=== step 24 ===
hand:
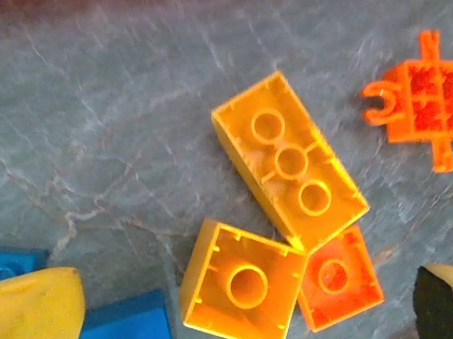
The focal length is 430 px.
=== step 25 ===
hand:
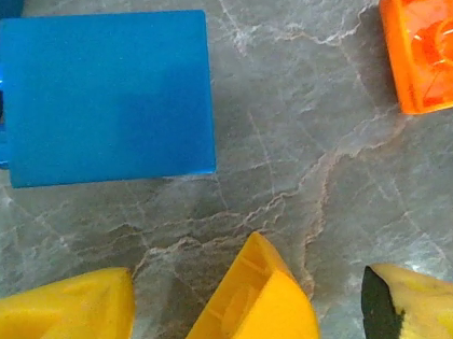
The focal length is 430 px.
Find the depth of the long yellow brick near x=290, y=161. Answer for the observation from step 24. about 0.165m
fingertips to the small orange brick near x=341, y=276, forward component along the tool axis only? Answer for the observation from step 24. about 0.059m
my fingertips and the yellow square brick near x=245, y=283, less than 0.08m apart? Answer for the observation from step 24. yes
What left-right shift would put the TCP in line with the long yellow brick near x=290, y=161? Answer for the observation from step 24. 0.017m right
